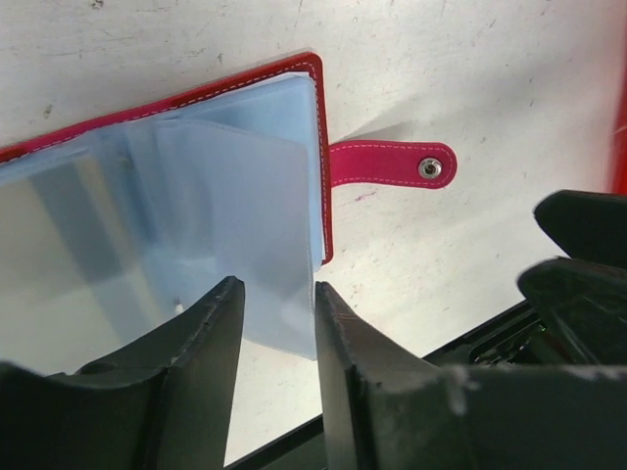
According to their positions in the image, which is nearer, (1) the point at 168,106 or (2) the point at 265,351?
(1) the point at 168,106

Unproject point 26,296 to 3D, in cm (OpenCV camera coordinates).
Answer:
(-10.1, 2.2, 14.3)

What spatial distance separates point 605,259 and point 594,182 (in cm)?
25.4

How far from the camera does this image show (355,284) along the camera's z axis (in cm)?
25.5

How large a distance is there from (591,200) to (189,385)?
14.6 centimetres

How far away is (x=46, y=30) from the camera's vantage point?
108 mm

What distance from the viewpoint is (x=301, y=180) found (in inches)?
5.72

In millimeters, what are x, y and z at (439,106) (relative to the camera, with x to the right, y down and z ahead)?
(61, -62, 209)

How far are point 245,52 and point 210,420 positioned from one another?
0.373 ft

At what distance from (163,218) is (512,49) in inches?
7.40

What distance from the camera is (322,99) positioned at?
0.548 feet

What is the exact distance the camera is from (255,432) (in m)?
0.287

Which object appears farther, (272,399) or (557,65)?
(272,399)

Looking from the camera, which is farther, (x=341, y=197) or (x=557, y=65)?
(x=557, y=65)

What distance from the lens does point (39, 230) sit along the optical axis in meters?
0.133

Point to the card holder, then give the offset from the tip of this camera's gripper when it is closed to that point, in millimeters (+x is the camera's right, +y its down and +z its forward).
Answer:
[321, 147], offset (16, -55, 28)

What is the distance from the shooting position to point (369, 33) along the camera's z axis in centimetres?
16.5

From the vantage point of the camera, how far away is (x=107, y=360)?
0.251 feet
